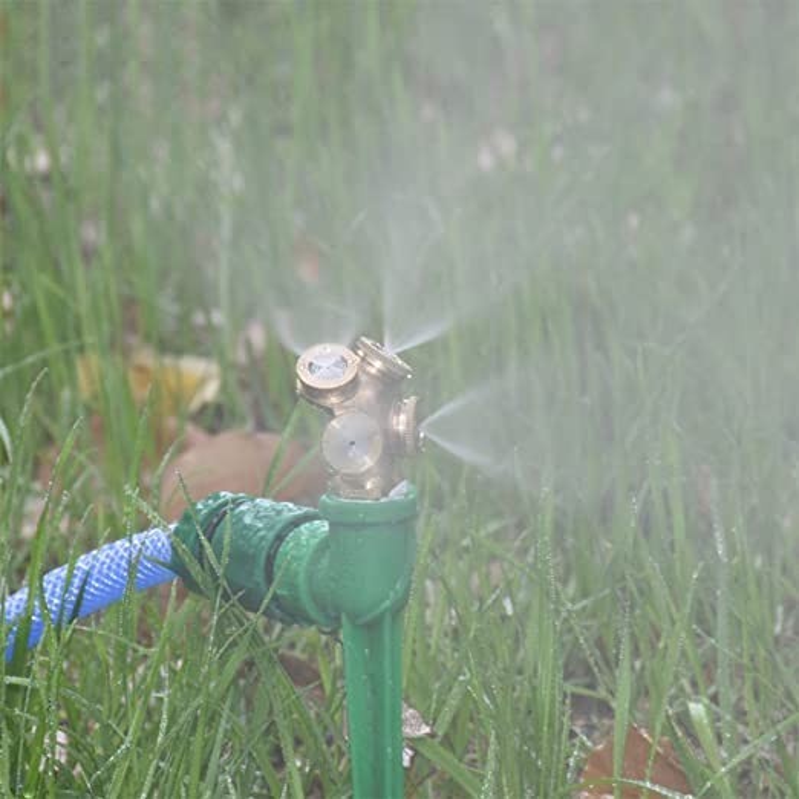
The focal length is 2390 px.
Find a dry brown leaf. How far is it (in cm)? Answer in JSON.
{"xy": [238, 470], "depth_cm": 83.3}
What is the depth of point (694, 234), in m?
1.043
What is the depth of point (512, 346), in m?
0.887
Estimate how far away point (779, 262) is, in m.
0.934
